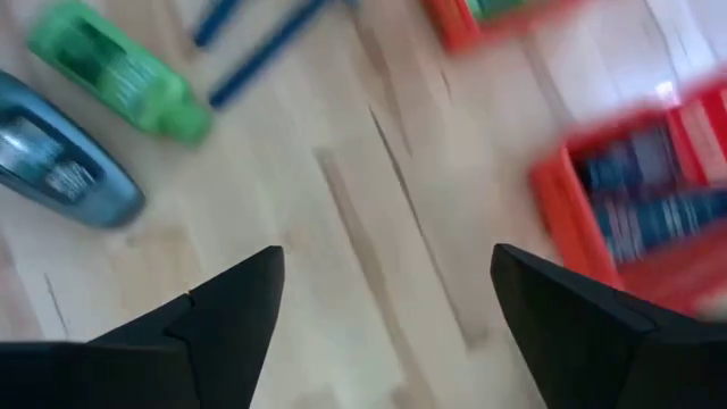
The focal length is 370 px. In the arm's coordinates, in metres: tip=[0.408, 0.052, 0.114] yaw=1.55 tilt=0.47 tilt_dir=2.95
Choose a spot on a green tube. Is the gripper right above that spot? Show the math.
Green tube: at (119, 74)
Going straight down, the gripper lands at: (362, 252)
Gap right in the picture ≈ -0.132 m
Gap up in the picture ≈ 0.094 m
Picture right, in the arm's axes = (cos(yaw), sin(yaw)) = (cos(1.55), sin(1.55)) = (0.021, 1.000)
Picture up, in the arm's axes = (-sin(yaw), cos(yaw)) = (-1.000, 0.021)
Move = gap right × picture right + gap up × picture up = -0.132 × (0.021, 1.000) + 0.094 × (-1.000, 0.021) = (-0.097, -0.130) m
Goal = tip + move = (0.408, 0.052) + (-0.097, -0.130) = (0.311, -0.078) m
Length of the move = √((-0.097)² + (-0.130)²) = 0.162 m
Lined up (within 0.02 m)? 0.162 ≥ 0.02, so no
